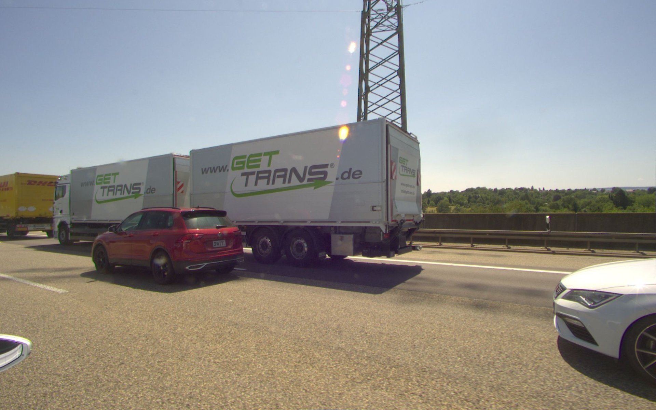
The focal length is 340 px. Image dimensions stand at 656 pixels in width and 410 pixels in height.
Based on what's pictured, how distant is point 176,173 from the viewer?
1217cm

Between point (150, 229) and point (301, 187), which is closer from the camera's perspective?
point (150, 229)

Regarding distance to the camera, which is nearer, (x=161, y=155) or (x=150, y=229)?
(x=150, y=229)

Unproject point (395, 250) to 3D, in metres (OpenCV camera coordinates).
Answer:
(1.71, 0.97, 8.58)

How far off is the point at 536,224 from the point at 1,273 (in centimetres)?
1777

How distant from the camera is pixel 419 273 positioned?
8.48 metres

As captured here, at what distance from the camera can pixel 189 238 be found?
6.89 m

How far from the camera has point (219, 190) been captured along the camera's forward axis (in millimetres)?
10966

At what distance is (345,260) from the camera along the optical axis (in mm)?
11001

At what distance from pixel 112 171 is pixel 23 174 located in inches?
466

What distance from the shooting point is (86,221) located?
15.8 meters

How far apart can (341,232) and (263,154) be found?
3266 mm

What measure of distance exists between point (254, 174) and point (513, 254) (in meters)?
9.84

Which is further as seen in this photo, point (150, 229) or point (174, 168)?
point (174, 168)

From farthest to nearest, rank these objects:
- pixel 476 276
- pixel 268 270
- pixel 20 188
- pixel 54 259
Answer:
pixel 20 188, pixel 54 259, pixel 268 270, pixel 476 276

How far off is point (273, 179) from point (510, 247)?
32.6 feet

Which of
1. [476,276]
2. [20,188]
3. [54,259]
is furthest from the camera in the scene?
[20,188]

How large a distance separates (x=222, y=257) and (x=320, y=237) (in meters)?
2.91

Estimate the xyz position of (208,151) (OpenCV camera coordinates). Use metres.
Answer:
(-4.04, -1.94, 11.28)

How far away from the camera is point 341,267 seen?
939cm

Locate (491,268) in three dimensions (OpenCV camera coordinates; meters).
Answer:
(4.66, 1.57, 9.60)

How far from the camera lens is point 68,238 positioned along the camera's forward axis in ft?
55.2

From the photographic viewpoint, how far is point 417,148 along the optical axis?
395 inches
